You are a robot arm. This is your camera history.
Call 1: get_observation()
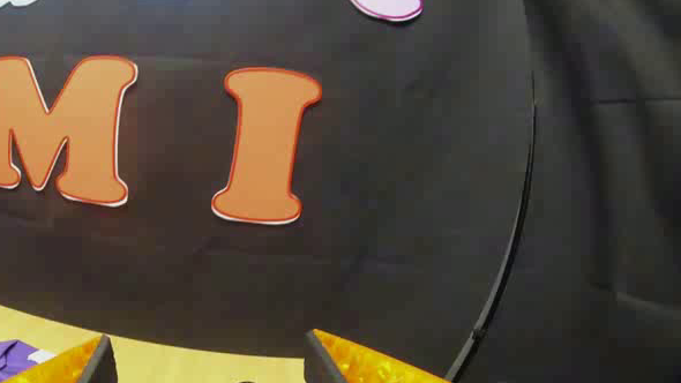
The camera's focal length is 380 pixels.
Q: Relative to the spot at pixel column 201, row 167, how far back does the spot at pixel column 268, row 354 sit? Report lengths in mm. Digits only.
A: 171
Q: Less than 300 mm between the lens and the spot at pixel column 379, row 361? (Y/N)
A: Y.
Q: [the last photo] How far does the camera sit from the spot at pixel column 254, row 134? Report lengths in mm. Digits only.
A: 594
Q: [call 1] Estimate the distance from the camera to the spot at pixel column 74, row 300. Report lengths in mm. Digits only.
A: 623
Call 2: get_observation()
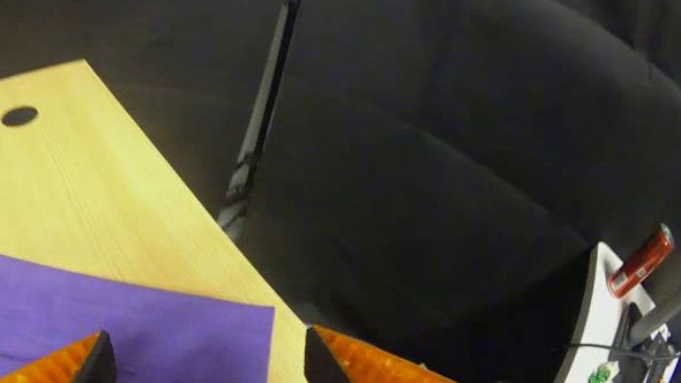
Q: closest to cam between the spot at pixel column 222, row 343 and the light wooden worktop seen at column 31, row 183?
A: spot at pixel column 222, row 343
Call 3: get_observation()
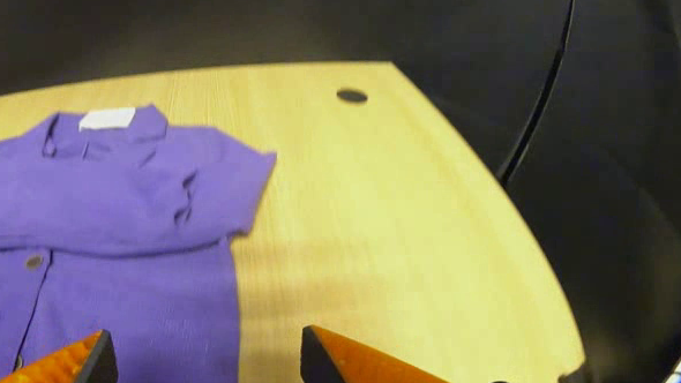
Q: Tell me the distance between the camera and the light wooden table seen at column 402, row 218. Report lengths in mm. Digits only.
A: 418
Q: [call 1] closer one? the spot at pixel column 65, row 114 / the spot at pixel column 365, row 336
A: spot at pixel column 65, row 114
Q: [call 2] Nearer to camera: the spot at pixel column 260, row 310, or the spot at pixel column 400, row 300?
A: spot at pixel column 260, row 310
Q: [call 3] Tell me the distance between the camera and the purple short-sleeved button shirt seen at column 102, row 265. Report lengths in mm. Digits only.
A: 288
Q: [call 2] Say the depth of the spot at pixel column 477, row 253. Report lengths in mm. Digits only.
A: 715
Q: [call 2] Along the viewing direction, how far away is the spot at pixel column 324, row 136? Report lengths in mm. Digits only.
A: 743
